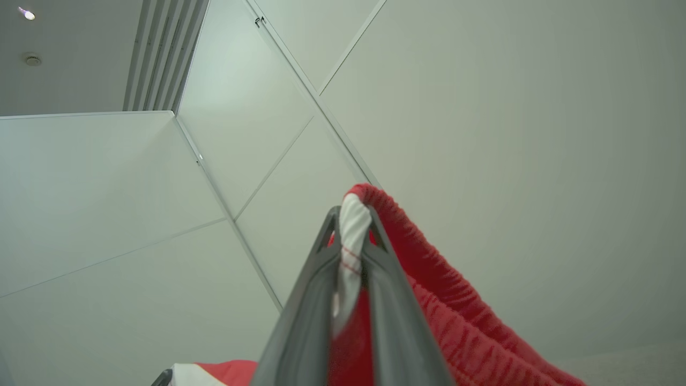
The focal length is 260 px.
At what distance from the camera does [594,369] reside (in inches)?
13.86

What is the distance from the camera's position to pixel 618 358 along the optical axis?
34.4 cm
